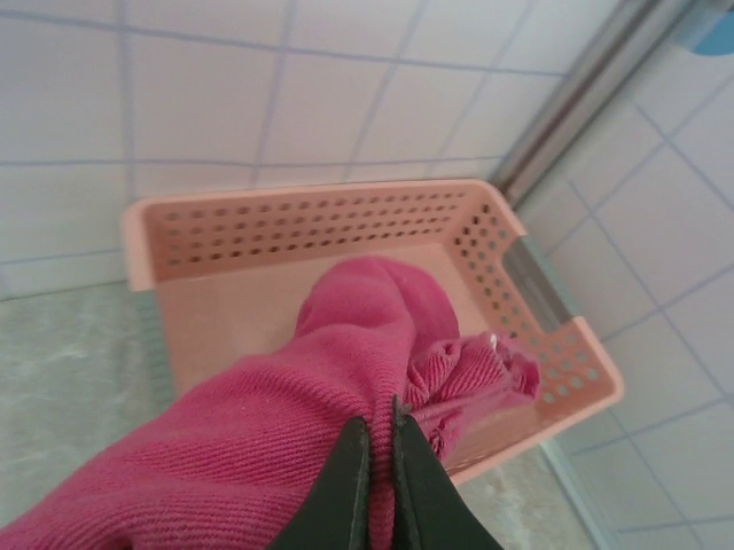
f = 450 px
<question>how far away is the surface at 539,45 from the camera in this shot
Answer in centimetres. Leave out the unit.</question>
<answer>30.2</answer>
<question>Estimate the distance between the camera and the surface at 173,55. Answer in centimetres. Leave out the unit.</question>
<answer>20.6</answer>
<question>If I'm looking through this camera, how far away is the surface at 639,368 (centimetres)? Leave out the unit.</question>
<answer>35.5</answer>
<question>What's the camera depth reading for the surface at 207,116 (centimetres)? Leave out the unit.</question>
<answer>24.0</answer>
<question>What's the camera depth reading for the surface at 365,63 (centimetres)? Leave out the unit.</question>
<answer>25.5</answer>
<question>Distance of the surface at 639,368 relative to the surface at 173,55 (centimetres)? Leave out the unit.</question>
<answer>38.0</answer>
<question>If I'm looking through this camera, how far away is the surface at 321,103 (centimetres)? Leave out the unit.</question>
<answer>26.6</answer>
